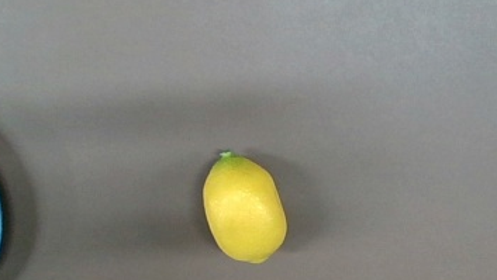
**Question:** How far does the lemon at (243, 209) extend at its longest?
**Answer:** Around 9.4 cm long.

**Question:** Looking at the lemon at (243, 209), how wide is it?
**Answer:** Looks like 6.0 cm.

